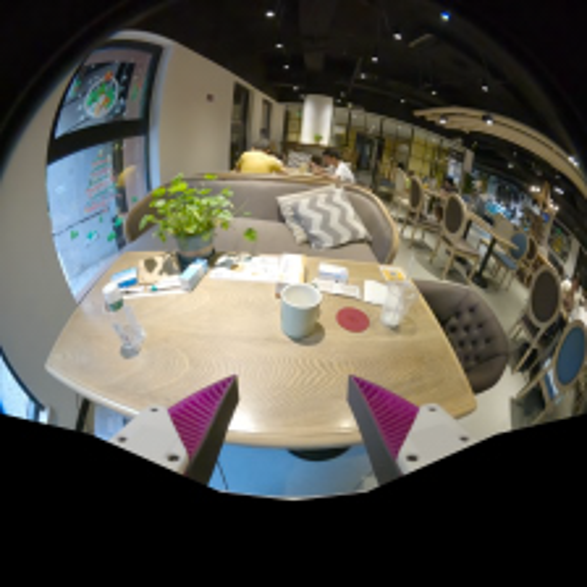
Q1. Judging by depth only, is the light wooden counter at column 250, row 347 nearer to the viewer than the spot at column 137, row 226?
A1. Yes.

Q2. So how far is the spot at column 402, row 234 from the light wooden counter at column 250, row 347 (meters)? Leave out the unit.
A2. 3.36

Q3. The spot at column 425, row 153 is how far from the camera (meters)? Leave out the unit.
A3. 4.64

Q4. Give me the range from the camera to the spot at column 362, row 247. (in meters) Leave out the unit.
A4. 1.38

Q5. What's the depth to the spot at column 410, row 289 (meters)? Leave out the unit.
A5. 0.52

